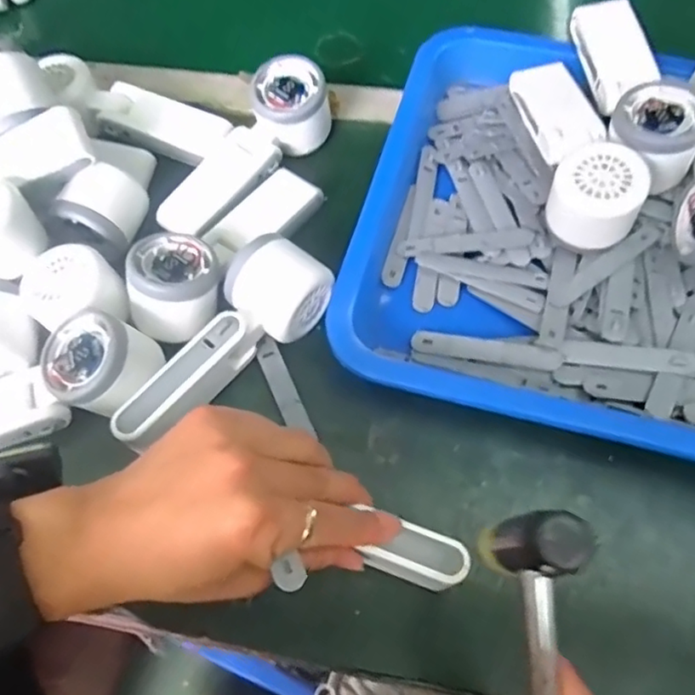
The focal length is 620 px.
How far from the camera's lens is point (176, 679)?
1.025m

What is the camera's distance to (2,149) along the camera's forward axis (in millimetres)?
424

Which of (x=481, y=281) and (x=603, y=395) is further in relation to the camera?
(x=481, y=281)

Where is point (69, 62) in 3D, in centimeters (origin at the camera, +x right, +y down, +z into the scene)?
(-22.8, -23.4, 50.0)

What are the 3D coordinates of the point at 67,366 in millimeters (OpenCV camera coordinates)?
(-172, 11, 377)

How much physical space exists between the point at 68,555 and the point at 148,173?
31.1cm

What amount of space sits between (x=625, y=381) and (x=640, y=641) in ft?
0.480

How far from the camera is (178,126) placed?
482 millimetres

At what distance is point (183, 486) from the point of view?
276 mm

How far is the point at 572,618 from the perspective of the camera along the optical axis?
1.135 feet

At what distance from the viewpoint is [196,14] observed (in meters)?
0.833

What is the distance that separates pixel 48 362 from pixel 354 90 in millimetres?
347

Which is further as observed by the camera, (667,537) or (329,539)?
(667,537)

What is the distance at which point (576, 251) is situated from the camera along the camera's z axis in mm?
443

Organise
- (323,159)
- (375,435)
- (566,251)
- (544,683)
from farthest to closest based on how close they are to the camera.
(323,159)
(566,251)
(375,435)
(544,683)

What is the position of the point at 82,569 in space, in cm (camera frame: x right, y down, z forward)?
(-11.6, 9.7, 26.9)

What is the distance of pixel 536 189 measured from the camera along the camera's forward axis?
1.527 ft

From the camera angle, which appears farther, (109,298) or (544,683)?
(109,298)

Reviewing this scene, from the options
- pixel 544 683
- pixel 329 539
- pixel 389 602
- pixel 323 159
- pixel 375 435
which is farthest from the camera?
pixel 323 159

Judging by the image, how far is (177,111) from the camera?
47.8cm

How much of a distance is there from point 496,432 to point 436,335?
0.245ft

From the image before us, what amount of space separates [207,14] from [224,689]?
3.422ft

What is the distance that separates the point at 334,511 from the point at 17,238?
26.9 centimetres
